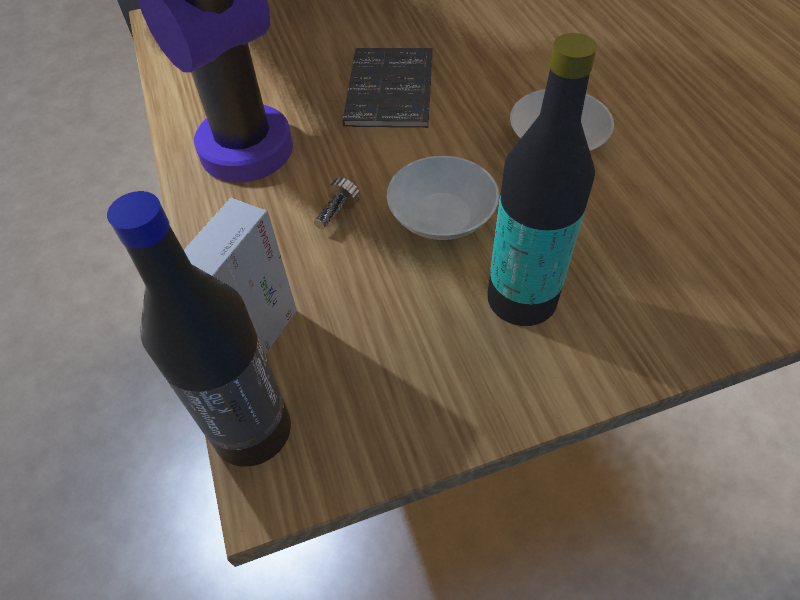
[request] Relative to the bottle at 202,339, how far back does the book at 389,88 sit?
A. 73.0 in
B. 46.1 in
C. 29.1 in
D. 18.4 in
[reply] D.
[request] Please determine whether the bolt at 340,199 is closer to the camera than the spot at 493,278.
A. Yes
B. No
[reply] B.
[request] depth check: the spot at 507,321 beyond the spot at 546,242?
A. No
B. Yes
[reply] B.
